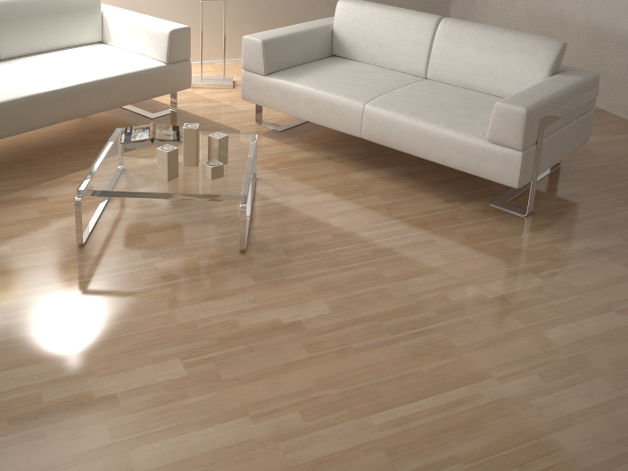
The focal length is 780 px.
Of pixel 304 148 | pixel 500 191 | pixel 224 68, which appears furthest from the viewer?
pixel 224 68

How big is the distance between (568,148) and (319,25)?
1.67 meters

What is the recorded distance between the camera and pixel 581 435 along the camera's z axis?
97.4 inches

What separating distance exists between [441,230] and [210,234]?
41.0 inches

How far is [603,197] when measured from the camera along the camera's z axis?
158 inches

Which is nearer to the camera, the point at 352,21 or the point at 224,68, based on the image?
the point at 352,21

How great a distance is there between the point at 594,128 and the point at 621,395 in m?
2.70

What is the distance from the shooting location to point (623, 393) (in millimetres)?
2654

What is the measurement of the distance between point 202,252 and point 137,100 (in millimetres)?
1452

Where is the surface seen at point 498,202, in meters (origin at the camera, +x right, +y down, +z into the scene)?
(0.91, -0.16, 3.88)

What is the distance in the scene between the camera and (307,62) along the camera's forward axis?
4.60m

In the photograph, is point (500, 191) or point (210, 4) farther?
point (210, 4)

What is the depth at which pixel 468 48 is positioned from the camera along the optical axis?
164 inches

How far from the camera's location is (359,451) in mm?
2371

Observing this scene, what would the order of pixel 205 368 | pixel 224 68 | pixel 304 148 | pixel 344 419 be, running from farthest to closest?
pixel 224 68, pixel 304 148, pixel 205 368, pixel 344 419

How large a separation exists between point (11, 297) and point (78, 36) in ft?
7.23

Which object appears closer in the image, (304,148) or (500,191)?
(500,191)

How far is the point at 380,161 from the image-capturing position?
429 centimetres

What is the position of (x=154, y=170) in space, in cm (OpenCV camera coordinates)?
(-70, -28, 342)

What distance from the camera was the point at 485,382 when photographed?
2.67 m

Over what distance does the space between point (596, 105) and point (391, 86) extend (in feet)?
6.32

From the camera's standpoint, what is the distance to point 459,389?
2.63 m

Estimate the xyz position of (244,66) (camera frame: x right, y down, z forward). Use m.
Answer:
(-0.40, -0.97, 4.42)
